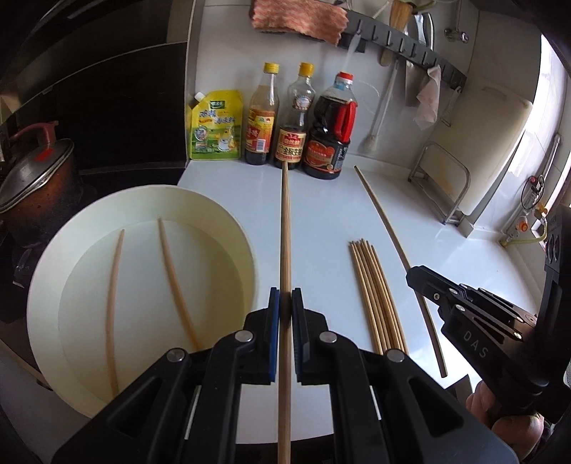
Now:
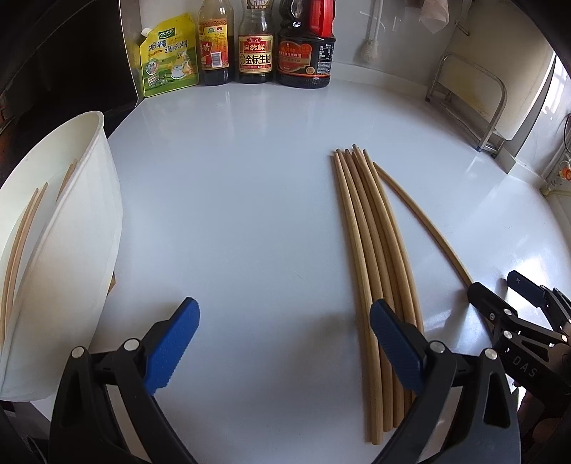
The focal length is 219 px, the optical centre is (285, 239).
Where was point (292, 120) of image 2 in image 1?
[322, 214]
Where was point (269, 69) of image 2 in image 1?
[299, 159]
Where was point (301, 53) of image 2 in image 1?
[326, 154]
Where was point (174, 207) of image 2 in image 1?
[266, 276]
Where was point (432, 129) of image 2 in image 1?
[410, 213]
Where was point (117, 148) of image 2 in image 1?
hidden
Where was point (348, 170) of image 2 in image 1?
[360, 259]
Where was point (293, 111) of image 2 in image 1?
[321, 206]
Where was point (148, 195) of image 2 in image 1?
hidden
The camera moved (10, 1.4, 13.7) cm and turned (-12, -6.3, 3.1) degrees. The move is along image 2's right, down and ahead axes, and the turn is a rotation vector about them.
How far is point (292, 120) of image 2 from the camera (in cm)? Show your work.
In image 1: (322, 214)
Lens distortion: too large to triangulate
Estimated depth ≈ 24.4 cm
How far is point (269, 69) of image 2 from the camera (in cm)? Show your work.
In image 1: (299, 159)
Lens distortion: too large to triangulate
Estimated depth ≈ 30.7 cm
